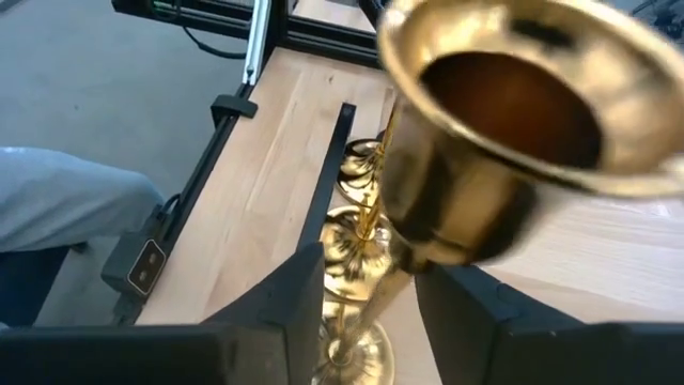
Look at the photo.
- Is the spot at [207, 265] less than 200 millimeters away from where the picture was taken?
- no
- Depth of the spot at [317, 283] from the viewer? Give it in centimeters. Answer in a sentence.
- The camera sees the spot at [317, 283] at a depth of 8.5 centimeters.
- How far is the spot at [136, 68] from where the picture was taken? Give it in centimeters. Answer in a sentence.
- In camera coordinates, the spot at [136, 68] has a depth of 166.9 centimeters.
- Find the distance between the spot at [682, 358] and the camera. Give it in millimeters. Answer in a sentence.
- The estimated depth of the spot at [682, 358] from the camera is 36 millimeters.
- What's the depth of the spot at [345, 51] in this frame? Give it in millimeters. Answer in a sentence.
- In camera coordinates, the spot at [345, 51] has a depth of 582 millimeters.
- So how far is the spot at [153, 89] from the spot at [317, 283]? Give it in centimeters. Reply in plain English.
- Straight-line distance, the spot at [153, 89] to the spot at [317, 283]: 182.0 centimeters.
